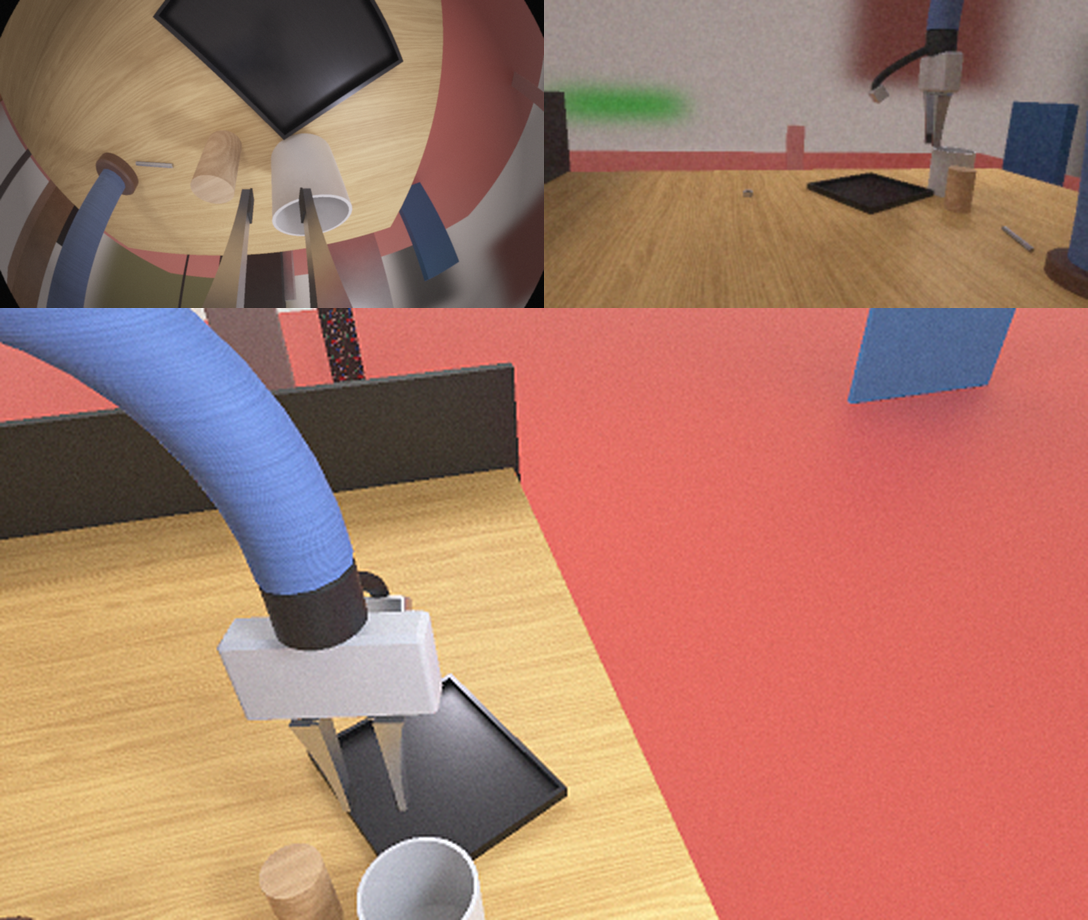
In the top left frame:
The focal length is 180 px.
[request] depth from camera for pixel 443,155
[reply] approximately 126.8 centimetres
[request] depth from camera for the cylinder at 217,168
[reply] approximately 15.8 centimetres
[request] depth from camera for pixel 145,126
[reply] approximately 19.4 centimetres
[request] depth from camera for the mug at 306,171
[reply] approximately 16.3 centimetres
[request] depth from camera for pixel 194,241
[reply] approximately 41.7 centimetres
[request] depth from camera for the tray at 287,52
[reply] approximately 14.7 centimetres
